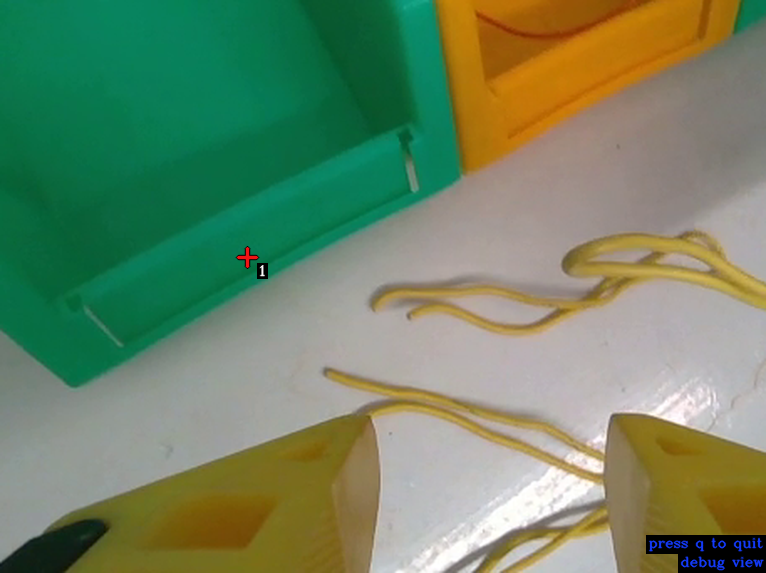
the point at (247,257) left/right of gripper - left
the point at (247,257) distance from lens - 17.5 cm
